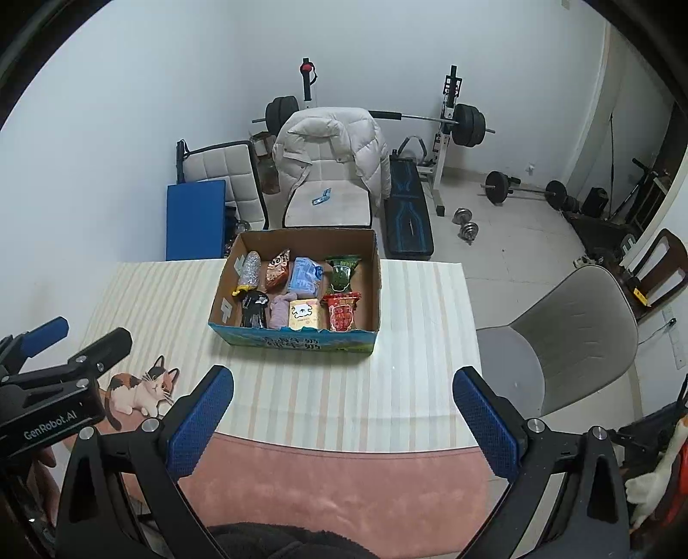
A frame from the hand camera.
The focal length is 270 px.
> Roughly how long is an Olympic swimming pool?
50 metres
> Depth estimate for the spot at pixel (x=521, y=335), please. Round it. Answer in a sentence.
The camera is 0.83 m from the spot at pixel (x=521, y=335).
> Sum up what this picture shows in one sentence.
Black gripper arms with blue pads reach over a cloth-covered table holding an open box of small packets and other items, in a white-walled room with chairs and weightlifting equipment.
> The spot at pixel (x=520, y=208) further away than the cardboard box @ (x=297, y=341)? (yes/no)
Yes
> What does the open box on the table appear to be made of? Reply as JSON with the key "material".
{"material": "cardboard"}
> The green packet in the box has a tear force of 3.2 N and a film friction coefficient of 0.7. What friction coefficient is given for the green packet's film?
0.7
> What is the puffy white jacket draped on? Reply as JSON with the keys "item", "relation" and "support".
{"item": "white jacket", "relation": "on", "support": "chair"}
